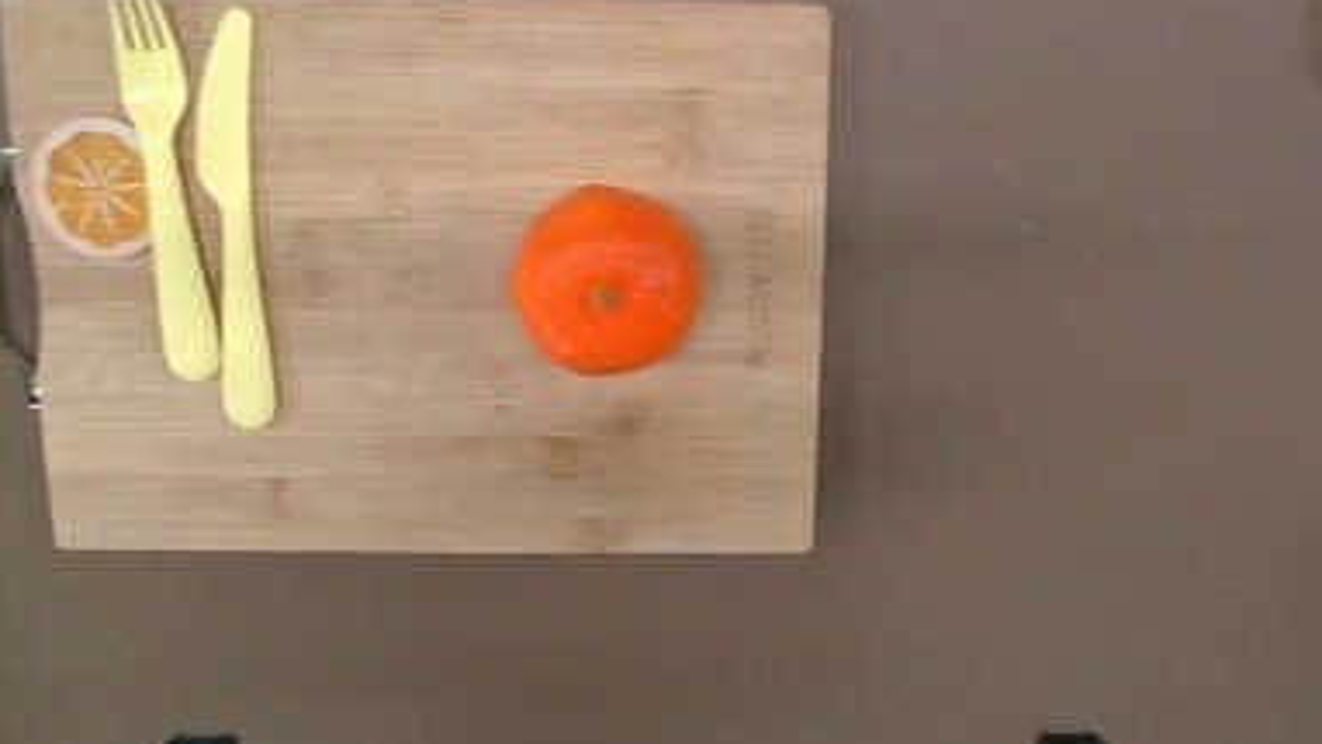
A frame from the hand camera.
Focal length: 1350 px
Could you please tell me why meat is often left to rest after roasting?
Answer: Resting helps the meat keep more of its juices when it is carved.
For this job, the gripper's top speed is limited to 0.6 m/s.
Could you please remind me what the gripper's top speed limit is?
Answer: 0.6 m/s
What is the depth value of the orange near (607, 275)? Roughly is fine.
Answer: 50cm.
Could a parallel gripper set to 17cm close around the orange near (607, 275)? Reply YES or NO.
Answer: YES.
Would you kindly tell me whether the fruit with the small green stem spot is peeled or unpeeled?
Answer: It is unpeeled.
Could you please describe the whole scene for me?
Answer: A wooden cutting board rests on a plain brownish-grey surface, seen from above. An orange citrus fruit sits on the right half of the board, while a pale yellow fork and knife lie on the left. The fork partly covers a flat, round piece that looks like a citrus slice.
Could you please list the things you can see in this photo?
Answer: I can see a wooden cutting board, an orange citrus fruit, a yellow fork, a yellow knife and a round piece that looks like a citrus slice.
